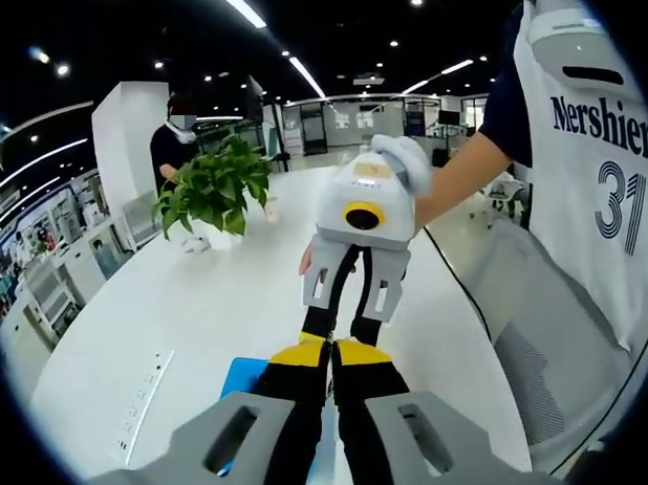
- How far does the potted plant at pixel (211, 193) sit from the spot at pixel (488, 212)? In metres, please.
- 3.08 metres.
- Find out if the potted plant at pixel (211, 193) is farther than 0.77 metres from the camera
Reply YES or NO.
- NO.
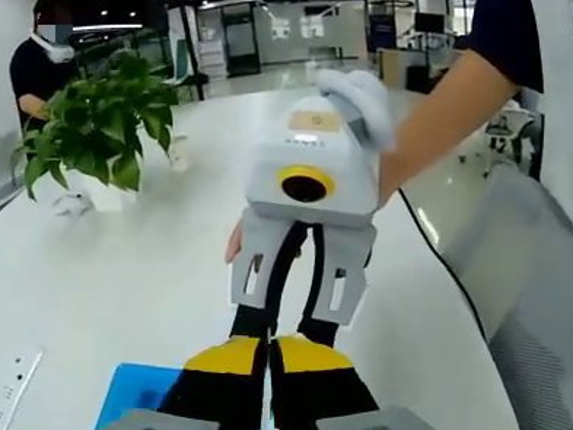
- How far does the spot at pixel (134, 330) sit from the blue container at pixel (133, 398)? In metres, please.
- 0.11 metres.
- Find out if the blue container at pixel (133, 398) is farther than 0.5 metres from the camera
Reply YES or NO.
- NO.
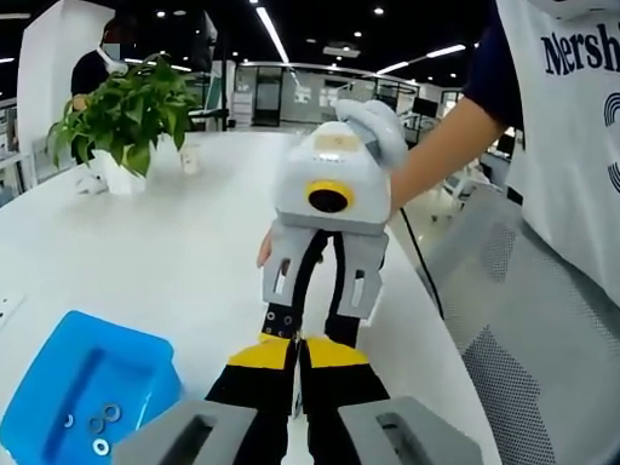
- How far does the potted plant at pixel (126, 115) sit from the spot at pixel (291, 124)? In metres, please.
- 5.77 metres.
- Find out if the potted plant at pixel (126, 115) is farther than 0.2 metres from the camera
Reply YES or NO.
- YES.
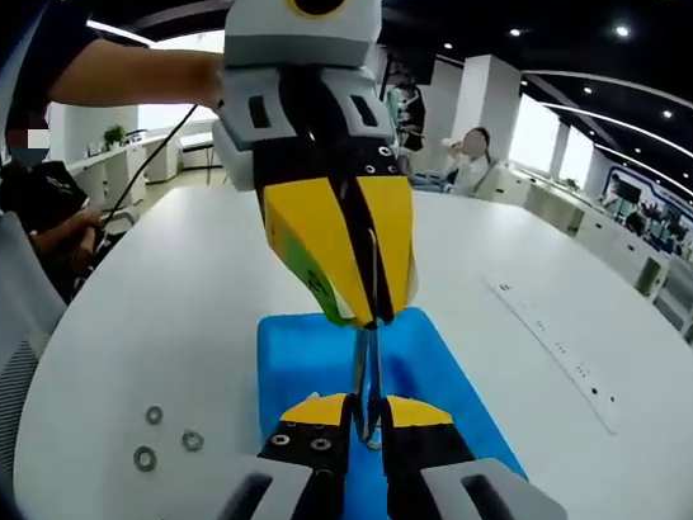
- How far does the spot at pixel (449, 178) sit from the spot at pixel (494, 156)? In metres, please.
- 0.43 metres.
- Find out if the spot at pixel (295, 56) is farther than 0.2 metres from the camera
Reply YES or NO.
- NO.
